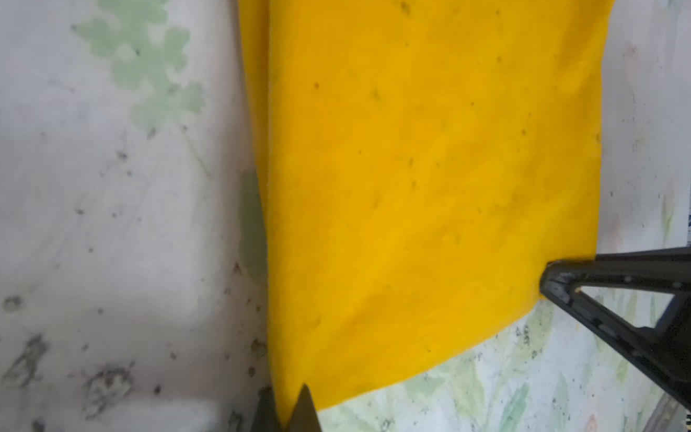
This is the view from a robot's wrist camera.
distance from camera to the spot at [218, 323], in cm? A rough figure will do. Approximately 8 centimetres.
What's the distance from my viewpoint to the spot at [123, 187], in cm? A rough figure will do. Approximately 7 centimetres.
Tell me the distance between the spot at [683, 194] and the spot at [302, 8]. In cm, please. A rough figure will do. Approximately 58 centimetres.
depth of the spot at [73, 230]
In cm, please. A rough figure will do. Approximately 6 centimetres.
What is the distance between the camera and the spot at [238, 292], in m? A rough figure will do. Approximately 0.09 metres.
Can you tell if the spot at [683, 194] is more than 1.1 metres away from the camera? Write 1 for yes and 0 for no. 0
